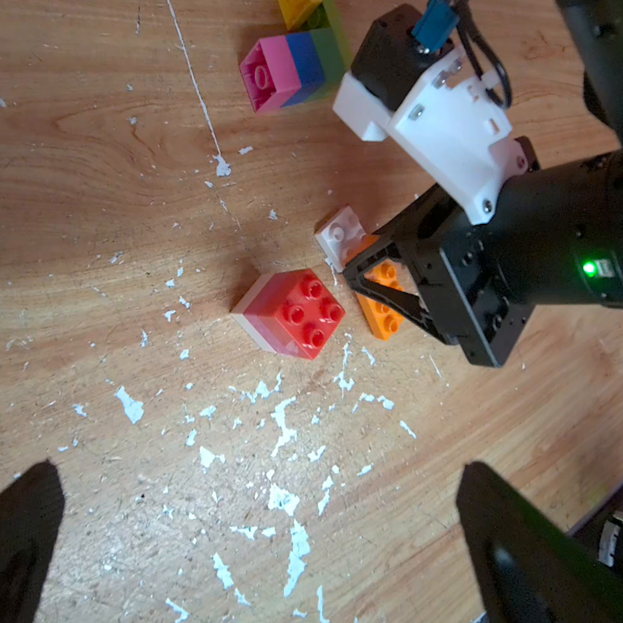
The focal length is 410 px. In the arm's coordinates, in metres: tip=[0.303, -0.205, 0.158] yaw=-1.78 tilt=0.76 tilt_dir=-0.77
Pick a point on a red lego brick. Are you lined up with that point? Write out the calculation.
Red lego brick: pixel (293, 313)
Where the gripper would land if lowered straight down: (140, 392)
Offset right in the picture ≈ 0.059 m
Offset up in the picture ≈ 0.038 m
Picture right, in the arm's axes = (cos(yaw), sin(yaw)) = (cos(-1.78), sin(-1.78)) = (-0.208, -0.978)
Picture up, in the arm's axes = (-sin(yaw), cos(yaw)) = (0.978, -0.208)
Move = offset right × picture right + offset up × picture up = 0.059 × (-0.208, -0.978) + 0.038 × (0.978, -0.208) = (0.025, -0.066) m
New position = tip + move = (0.303, -0.205) + (0.025, -0.066) = (0.328, -0.271) m
Length of the move = √(0.025² + (-0.066)²) = 0.071 m
Lined up (within 0.02 m)? 0.071 ≥ 0.02, so no
